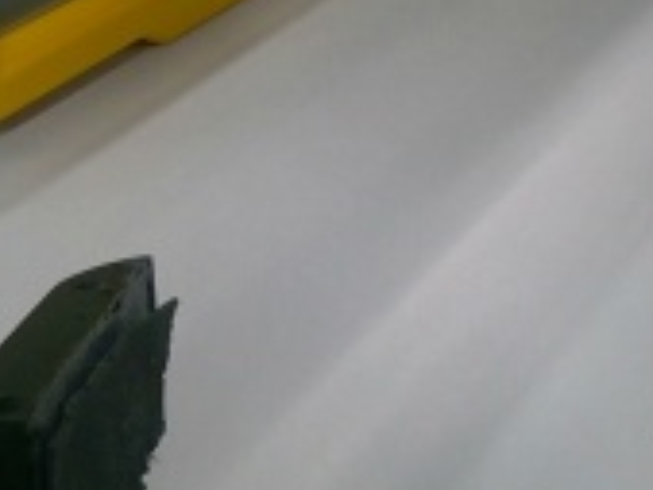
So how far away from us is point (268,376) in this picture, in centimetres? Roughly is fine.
22 centimetres
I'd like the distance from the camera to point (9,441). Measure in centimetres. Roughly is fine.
7 centimetres
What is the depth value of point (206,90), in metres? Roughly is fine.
0.29 metres
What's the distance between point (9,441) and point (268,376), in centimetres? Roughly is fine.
15 centimetres
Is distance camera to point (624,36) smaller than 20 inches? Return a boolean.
true
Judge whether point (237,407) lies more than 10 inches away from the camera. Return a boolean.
false
